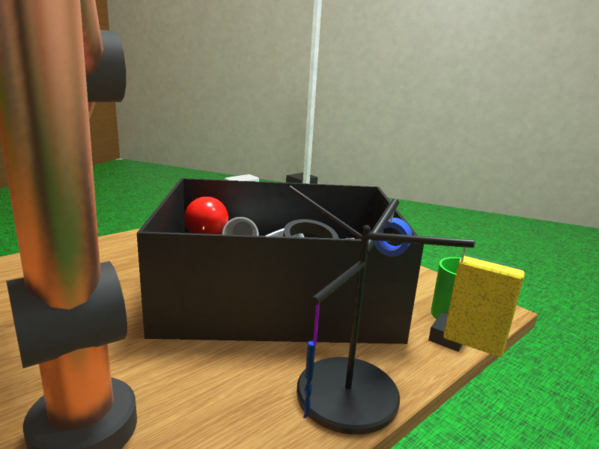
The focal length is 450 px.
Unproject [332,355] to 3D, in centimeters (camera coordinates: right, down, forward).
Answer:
(4.8, 19.2, 65.3)

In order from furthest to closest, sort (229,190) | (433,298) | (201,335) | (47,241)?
(229,190) > (433,298) > (201,335) > (47,241)

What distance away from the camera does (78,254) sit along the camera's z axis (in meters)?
0.392

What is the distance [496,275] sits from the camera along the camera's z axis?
437mm

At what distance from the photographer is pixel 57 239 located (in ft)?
1.228

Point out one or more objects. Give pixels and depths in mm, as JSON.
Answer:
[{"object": "sponge", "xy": [484, 304], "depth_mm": 451}]

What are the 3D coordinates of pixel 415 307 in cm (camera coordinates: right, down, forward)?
(20.7, 14.8, 79.8)

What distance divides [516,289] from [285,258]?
11.97 inches

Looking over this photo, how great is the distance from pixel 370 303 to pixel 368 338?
62 mm

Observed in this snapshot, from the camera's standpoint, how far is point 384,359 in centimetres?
65.0

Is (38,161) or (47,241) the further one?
(47,241)

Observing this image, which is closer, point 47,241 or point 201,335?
point 47,241

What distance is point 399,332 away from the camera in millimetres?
682

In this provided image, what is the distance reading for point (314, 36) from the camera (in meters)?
2.617

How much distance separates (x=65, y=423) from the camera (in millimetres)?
452

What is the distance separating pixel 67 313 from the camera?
1.333 ft

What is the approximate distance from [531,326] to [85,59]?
806 mm

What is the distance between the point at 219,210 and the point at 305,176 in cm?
212.1
